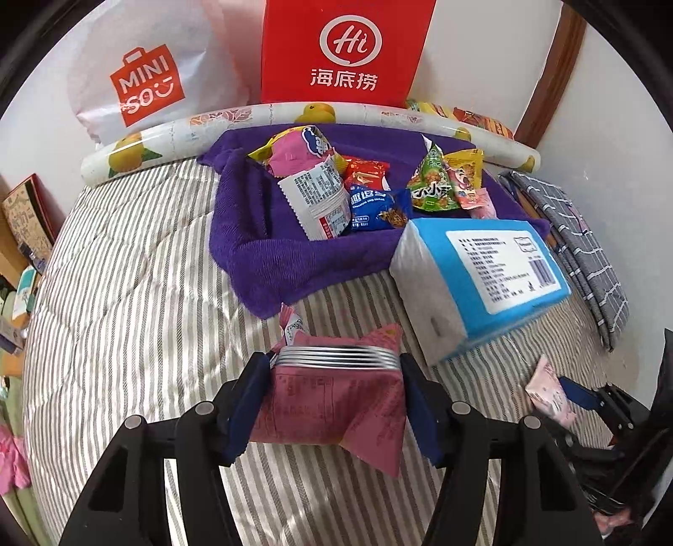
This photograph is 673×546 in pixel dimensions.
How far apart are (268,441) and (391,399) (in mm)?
61

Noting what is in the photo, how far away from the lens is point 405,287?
185mm

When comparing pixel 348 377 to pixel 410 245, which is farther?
pixel 410 245

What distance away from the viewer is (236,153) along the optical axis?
20.4cm

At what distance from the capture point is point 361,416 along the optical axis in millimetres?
102

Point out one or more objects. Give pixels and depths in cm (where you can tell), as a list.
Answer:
- red paper bag [343, 51]
- green packet [429, 189]: 23.2 cm
- blue packet [370, 208]: 21.6 cm
- purple towel [269, 256]: 15.6 cm
- dark pink packet [332, 403]: 10.1 cm
- white plastic bag [147, 88]

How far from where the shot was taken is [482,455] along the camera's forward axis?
5.1 centimetres

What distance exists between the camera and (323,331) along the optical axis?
0.574 feet

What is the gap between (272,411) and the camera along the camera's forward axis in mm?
101

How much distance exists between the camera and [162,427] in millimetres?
65

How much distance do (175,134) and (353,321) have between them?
0.292 m

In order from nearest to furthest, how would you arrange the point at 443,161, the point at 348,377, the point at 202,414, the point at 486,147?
the point at 202,414, the point at 348,377, the point at 443,161, the point at 486,147

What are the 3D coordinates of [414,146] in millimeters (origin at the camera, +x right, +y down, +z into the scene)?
(118, -207, 314)

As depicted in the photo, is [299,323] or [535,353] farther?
[535,353]

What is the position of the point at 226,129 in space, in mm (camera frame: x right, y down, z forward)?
(-124, -191, 243)

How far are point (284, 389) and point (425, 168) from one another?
9.66 inches

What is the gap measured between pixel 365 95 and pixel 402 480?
44.2 cm

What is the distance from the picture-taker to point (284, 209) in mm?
228
